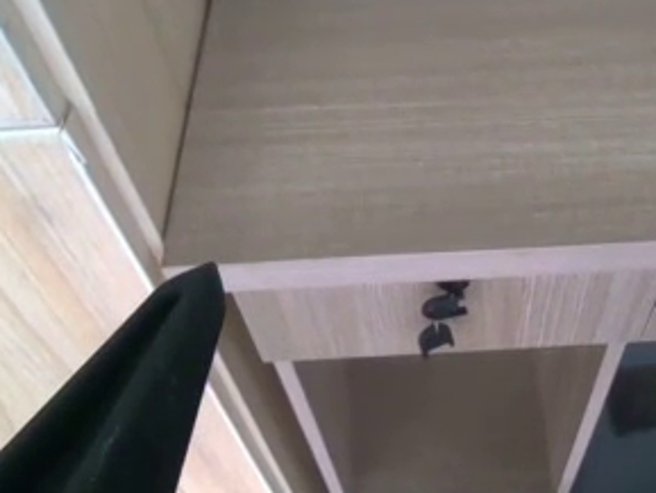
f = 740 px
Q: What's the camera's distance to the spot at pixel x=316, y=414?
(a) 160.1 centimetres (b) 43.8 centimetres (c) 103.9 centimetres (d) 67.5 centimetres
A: d
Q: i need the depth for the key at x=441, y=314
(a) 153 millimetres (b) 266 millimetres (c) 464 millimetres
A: c
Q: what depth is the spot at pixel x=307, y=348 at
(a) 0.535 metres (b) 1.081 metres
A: a
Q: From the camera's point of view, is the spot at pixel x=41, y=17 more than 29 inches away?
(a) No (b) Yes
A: a
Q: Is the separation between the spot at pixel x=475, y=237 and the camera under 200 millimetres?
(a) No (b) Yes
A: a
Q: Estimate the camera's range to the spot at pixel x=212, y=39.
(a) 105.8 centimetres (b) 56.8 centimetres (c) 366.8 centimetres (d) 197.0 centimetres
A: b
